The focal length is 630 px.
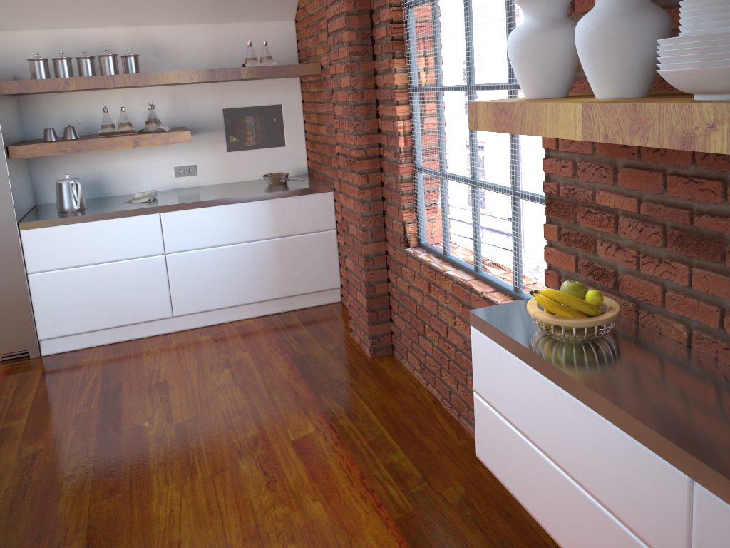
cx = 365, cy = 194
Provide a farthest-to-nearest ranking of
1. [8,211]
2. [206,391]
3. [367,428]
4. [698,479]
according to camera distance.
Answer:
[8,211]
[206,391]
[367,428]
[698,479]

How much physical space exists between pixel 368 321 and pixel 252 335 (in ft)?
3.06

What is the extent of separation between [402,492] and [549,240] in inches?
45.3

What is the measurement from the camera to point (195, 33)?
4637mm

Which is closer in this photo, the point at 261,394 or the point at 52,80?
the point at 261,394

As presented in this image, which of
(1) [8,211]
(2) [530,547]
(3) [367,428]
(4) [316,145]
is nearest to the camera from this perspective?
(2) [530,547]

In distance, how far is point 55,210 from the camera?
164 inches

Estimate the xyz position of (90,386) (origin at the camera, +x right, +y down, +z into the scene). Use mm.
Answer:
(-1526, 1064, 3492)

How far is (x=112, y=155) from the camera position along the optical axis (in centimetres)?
457

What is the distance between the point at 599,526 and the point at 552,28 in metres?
1.14

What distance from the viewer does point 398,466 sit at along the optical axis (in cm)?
257

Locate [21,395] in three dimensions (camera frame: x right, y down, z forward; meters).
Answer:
(-1.89, 1.10, 3.44)

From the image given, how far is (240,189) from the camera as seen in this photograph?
4.49m

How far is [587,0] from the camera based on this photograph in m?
1.71

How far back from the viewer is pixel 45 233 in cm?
384

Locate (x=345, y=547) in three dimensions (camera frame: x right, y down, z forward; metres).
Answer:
(-0.07, 1.20, 2.14)

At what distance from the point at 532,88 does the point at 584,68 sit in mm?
221

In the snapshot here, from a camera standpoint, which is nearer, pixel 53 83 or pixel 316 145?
pixel 53 83

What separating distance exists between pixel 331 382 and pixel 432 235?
0.99 m

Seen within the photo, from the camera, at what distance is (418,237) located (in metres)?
3.25

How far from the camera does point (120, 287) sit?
4.03 meters

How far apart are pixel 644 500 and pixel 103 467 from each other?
2310mm
